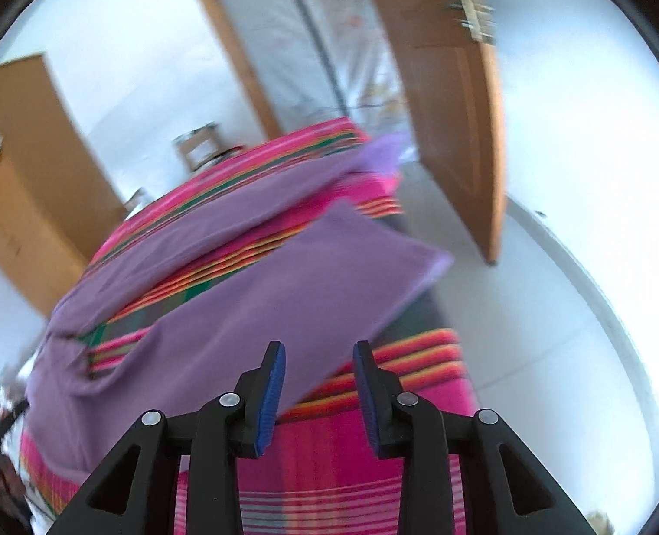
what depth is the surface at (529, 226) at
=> 959 mm.
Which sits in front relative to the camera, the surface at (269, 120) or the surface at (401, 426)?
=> The surface at (401, 426).
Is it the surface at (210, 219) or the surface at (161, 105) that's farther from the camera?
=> The surface at (161, 105).
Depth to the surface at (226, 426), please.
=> 62 mm.
